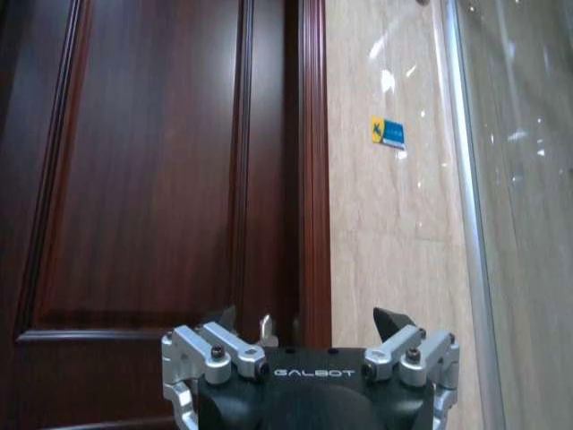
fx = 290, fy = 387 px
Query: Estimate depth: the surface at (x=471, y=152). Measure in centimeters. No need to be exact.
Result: approx. 94 cm
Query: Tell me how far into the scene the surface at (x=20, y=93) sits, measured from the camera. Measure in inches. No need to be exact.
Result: approx. 24 in
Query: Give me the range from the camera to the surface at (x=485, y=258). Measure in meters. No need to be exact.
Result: approx. 0.87 m
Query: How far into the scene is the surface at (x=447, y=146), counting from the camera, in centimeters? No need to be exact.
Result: approx. 95 cm
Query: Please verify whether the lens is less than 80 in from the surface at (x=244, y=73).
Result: yes
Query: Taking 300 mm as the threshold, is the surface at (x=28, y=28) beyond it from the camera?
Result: yes
